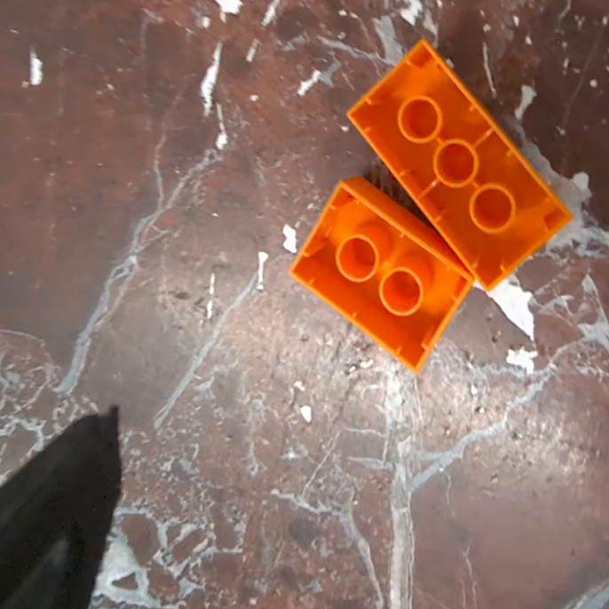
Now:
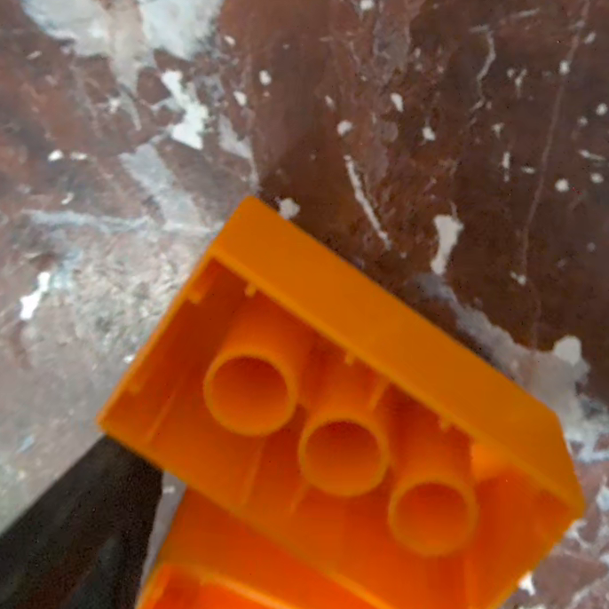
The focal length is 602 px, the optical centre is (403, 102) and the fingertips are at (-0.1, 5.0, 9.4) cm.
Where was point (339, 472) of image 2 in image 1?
[451, 173]
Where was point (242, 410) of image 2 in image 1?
[414, 128]
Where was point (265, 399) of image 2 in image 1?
[426, 124]
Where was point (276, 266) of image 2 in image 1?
[446, 64]
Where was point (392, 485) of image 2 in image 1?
[476, 186]
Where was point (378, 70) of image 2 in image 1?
[510, 3]
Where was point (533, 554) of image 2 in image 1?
[540, 239]
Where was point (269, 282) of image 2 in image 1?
[443, 63]
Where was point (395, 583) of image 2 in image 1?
[465, 247]
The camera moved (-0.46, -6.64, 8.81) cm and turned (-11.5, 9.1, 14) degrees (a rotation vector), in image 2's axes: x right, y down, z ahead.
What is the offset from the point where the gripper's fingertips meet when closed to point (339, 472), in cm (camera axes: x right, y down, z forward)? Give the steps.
In image 1: (451, 173)
Lens distortion: small
With the camera's turn undone = (451, 173) rotated by (11.5, -9.1, -14) degrees = (357, 51)
Disparity in y = 51 - 472 = -421 px
Pixels from centre = 51 - 102 = -51 px
Depth = (focal length · move down - pixels from centre · move ahead) / disparity = (602 · (-6.64) - (-51) · 8.81) / (-421) = (-3997.28 - (-449.31)) / (-421) = -3547.97 / (-421) = 8.4 cm
Right of the camera ≈ -0.9 cm
Down from the camera ≈ 4.9 cm
Offset = (right, down, depth) - fingertips = (-0.9, 4.9, 8.4) - (-0.1, 5.0, 9.4) = (-0.8, -0.1, -1.0) cm
Between the fingers? yes
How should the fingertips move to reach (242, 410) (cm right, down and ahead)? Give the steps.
In image 1: (414, 128)
Lens distortion: small
With the camera's turn undone = (414, 128) rotated by (11.5, -9.1, -14) degrees = (309, 15)
Disparity in y = 15 - 410 = -395 px
Pixels from centre = 15 - 102 = -87 px
Depth = (focal length · move down - pixels from centre · move ahead) / disparity = (602 · (-6.64) - (-87) · 8.81) / (-395) = (-3997.28 - (-766.47)) / (-395) = -3230.81 / (-395) = 8.2 cm
Right of the camera ≈ -2.2 cm
Down from the camera ≈ 3.9 cm
Offset = (right, down, depth) - fingertips = (-2.2, 3.9, 8.2) - (-0.1, 5.0, 9.4) = (-2.1, -1.1, -1.2) cm
Between the fingers? maybe
